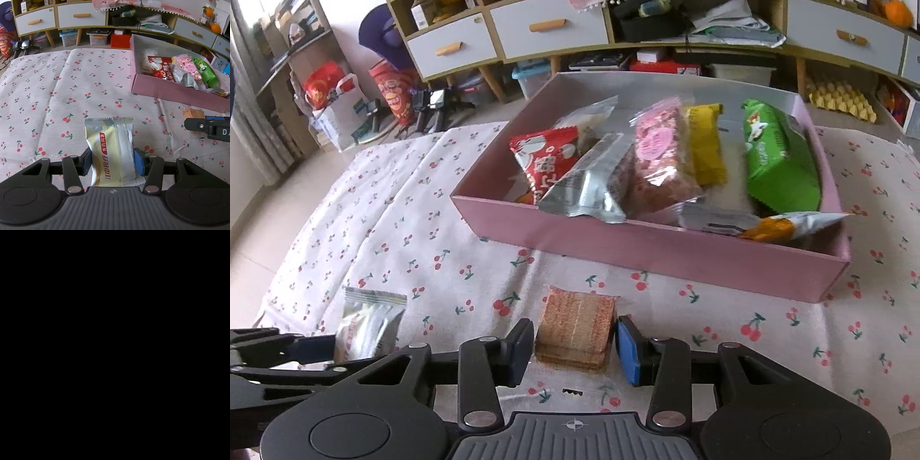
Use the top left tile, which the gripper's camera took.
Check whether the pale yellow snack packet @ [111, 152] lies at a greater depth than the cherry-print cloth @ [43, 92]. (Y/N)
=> N
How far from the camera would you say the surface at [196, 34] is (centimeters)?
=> approximately 83.0 cm
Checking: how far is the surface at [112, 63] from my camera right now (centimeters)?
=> approximately 28.9 cm
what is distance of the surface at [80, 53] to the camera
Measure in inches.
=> approximately 12.1 in
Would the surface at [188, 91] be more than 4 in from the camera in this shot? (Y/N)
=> Y
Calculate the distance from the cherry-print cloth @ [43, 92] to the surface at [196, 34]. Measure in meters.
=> approximately 1.236 m
